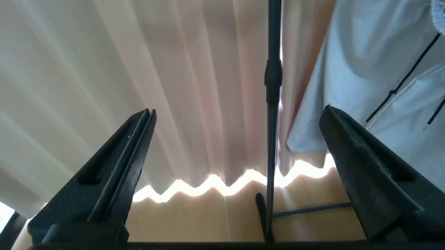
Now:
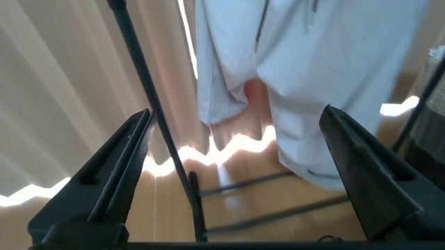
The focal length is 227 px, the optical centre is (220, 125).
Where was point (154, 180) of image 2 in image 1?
[224, 200]
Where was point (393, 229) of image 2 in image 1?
on the gripper
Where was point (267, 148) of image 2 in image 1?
[327, 175]
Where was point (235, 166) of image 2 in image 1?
[298, 191]
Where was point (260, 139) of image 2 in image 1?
[322, 167]
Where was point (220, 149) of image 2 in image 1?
[284, 174]
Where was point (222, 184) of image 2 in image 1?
[287, 207]
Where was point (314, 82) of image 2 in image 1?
[415, 154]
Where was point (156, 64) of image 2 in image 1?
[245, 108]
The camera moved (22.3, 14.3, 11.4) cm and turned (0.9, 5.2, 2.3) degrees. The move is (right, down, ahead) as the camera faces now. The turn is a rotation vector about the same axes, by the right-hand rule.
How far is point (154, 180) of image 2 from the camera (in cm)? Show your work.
Match in image 1: (224, 200)
Lens distortion: small
Without the rotation = (224, 200) rotated by (-0.9, -5.2, -2.3) degrees = (206, 204)
Parallax in x = 206 - 154 = 52 px
Pixels from centre = 206 - 220 = -14 px
Depth = (focal length * move right - pixels from centre * move ahead) / parallax = (227 * 22.3 - (-14) * 11.4) / 52 = (5062.1 - (-159.6)) / 52 = 5221.7 / 52 = 100.4 cm
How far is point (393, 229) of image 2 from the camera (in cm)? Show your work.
Match in image 1: it moves with the camera, so can't triangulate
Estimated depth ~ 11.6 cm
